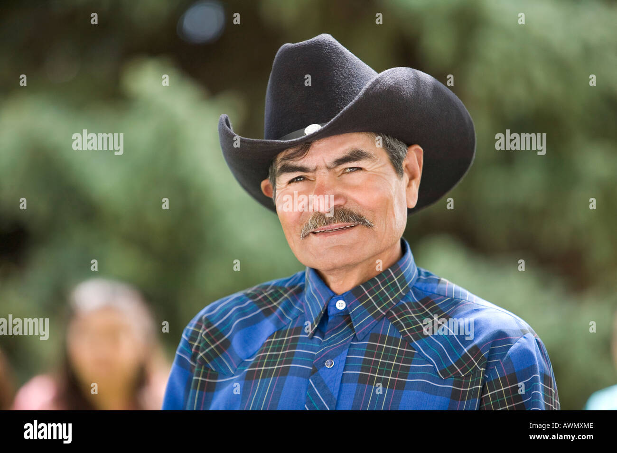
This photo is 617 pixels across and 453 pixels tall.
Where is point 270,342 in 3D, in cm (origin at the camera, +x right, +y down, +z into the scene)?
(-11, 32, 176)

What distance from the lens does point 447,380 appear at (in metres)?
1.52

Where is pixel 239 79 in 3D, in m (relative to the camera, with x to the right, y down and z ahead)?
(-0.64, -1.36, 5.81)

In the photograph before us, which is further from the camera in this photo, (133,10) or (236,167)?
(133,10)

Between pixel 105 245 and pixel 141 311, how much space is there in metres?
1.89

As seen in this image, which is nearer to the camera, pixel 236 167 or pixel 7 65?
pixel 236 167

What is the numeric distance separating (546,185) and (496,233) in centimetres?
57

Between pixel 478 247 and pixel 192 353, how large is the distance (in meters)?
4.24

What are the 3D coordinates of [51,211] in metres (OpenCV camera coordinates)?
(-2.07, -0.12, 5.05)

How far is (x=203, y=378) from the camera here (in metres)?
1.81

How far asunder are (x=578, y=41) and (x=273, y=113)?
13.5 feet

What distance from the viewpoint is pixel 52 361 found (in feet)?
14.3

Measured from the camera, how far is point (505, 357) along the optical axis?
148 cm

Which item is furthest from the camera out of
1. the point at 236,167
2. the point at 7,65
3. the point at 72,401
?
the point at 7,65

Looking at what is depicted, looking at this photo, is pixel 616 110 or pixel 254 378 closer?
pixel 254 378

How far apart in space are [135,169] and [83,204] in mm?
535

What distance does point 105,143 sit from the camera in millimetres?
5367

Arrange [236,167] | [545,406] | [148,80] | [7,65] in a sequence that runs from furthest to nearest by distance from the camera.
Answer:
[7,65] → [148,80] → [236,167] → [545,406]

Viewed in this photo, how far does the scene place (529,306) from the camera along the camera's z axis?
4664 mm

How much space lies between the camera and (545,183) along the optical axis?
17.3ft

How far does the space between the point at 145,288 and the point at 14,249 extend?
1307 millimetres

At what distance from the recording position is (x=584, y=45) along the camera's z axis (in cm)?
507

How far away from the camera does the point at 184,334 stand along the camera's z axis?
6.23ft
